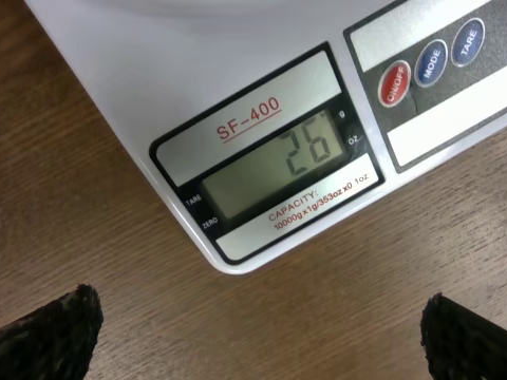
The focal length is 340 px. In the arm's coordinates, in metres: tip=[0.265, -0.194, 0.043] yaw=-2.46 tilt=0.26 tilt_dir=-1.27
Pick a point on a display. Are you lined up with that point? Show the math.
Display: at (303, 149)
Going straight down, the gripper lands at: (255, 257)
Gap right in the image ≈ 0.017 m
Gap up in the image ≈ 0.042 m
Image right, in the arm's axes = (cos(yaw), sin(yaw)) = (cos(-2.46), sin(-2.46)) = (-0.777, -0.630)
Image up, in the arm's axes = (-sin(yaw), cos(yaw)) = (0.630, -0.777)
Move = gap right × image right + gap up × image up = 0.017 × (-0.777, -0.630) + 0.042 × (0.630, -0.777) = (0.013, -0.043) m
New position = tip + move = (0.265, -0.194) + (0.013, -0.043) = (0.278, -0.237) m
Distance to move = √(0.013² + (-0.043)²) = 0.045 m
Lined up (within 0.02 m)? 0.045 ≥ 0.02, so no
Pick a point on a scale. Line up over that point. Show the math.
Scale: at (284, 106)
Going straight down, the gripper lands at: (255, 257)
Gap right in the image ≈ 0.010 m
Gap up in the image ≈ 0.056 m
Image right, in the arm's axes = (cos(yaw), sin(yaw)) = (cos(-2.46), sin(-2.46)) = (-0.777, -0.630)
Image up, in the arm's axes = (-sin(yaw), cos(yaw)) = (0.630, -0.777)
Move = gap right × image right + gap up × image up = 0.010 × (-0.777, -0.630) + 0.056 × (0.630, -0.777) = (0.028, -0.050) m
New position = tip + move = (0.265, -0.194) + (0.028, -0.050) = (0.293, -0.244) m
Distance to move = √(0.028² + (-0.050)²) = 0.057 m
Already lined up (within 0.02 m)? 0.057 ≥ 0.02, so no
